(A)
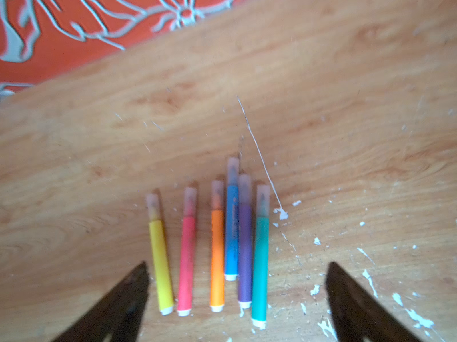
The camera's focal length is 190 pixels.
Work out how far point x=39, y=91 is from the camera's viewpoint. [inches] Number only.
16.8

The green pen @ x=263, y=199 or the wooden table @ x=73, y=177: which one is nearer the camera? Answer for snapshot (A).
green pen

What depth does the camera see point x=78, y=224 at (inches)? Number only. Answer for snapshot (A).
11.7

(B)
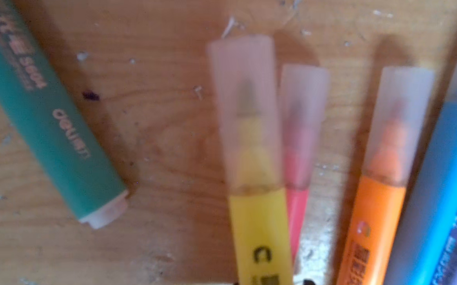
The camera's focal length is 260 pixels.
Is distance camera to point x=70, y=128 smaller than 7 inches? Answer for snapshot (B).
yes

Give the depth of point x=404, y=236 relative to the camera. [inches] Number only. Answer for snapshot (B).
3.4

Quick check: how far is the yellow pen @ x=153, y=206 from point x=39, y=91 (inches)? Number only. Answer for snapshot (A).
16.0

